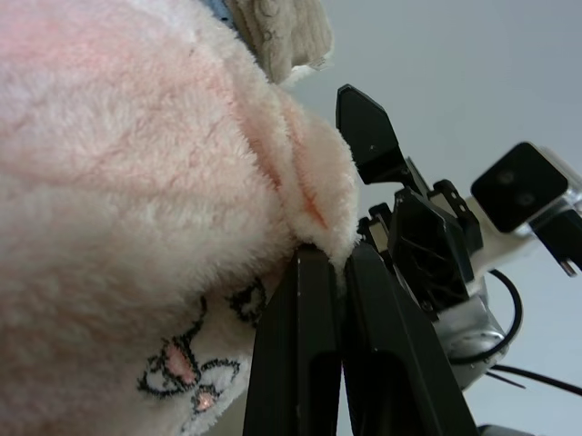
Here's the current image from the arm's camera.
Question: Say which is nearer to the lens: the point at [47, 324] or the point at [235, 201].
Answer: The point at [47, 324]

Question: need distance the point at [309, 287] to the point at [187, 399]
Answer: 45 mm

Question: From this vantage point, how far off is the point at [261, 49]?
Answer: 285 mm

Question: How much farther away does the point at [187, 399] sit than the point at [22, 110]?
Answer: 20 mm

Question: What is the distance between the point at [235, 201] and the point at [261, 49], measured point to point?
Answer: 238 mm

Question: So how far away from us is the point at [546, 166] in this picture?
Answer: 177 mm

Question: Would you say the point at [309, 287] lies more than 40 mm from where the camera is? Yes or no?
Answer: Yes

